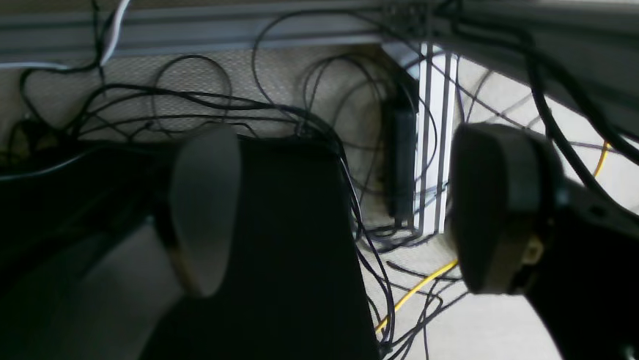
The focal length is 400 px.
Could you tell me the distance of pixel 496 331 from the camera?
91.7 centimetres

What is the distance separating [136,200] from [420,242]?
75.2cm

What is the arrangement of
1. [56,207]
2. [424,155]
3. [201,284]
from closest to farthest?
[201,284]
[56,207]
[424,155]

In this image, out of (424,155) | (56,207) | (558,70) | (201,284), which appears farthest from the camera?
(424,155)

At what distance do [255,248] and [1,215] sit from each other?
1.003ft

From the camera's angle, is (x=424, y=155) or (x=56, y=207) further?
(x=424, y=155)

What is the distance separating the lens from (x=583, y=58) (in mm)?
239

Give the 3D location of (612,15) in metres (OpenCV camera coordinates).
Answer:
(0.172, -0.097, 0.216)

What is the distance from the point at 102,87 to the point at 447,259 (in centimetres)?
70.8

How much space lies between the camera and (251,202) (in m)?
0.491

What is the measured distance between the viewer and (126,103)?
0.692 m

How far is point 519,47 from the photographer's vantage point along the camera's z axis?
270 mm

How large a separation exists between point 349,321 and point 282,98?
0.461 meters

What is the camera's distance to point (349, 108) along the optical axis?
70.1 cm

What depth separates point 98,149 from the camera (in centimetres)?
66.2

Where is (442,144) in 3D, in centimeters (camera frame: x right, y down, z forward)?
(21.7, -6.3, 68.3)

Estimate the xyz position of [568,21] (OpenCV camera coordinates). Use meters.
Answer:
(0.170, -0.108, 0.254)

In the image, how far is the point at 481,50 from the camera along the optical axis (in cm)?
36.0

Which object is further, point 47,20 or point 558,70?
point 47,20

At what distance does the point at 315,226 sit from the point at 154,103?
0.411 metres

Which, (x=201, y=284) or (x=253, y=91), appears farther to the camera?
(x=253, y=91)

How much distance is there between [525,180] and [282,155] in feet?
1.835

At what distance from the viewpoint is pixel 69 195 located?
525mm
